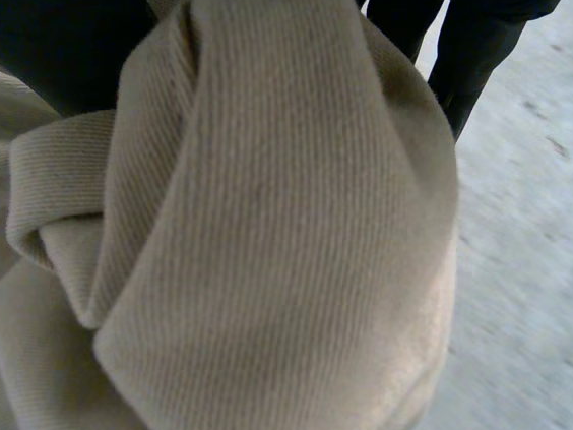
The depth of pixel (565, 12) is 68 cm.
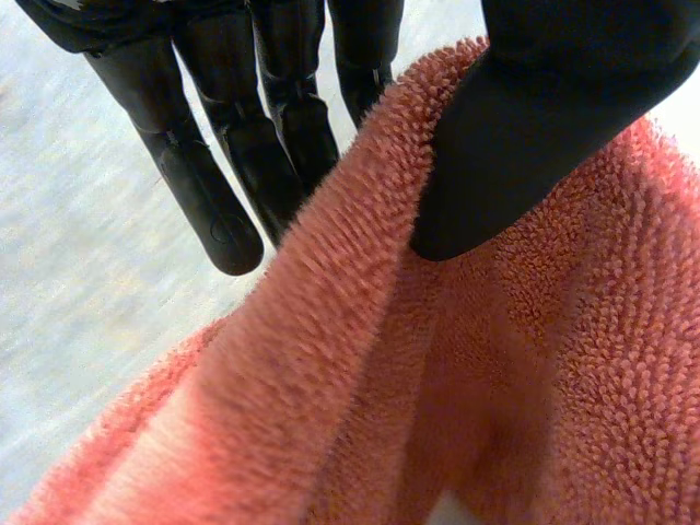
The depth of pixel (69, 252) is 44 cm.
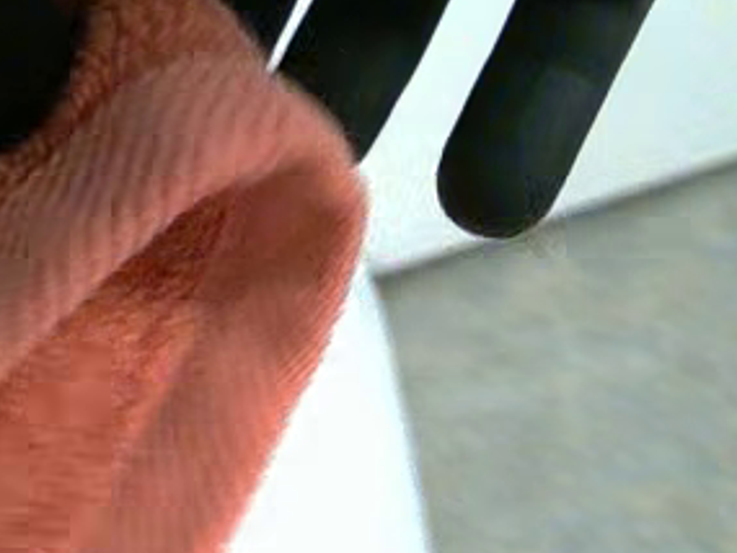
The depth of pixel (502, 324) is 83 cm.
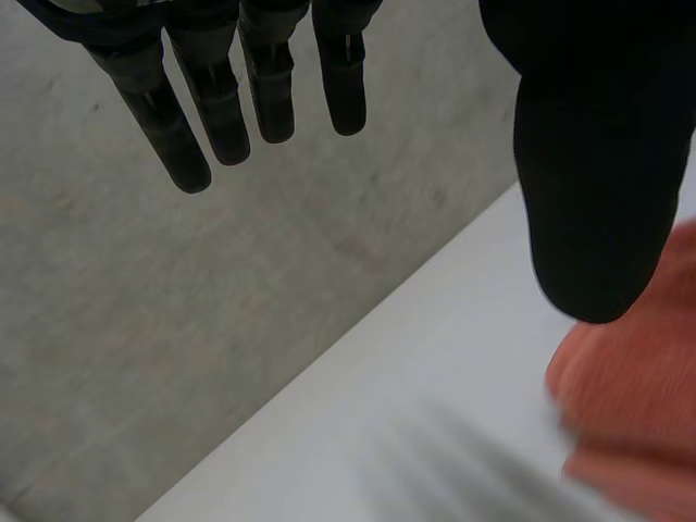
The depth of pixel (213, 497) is 50 cm.
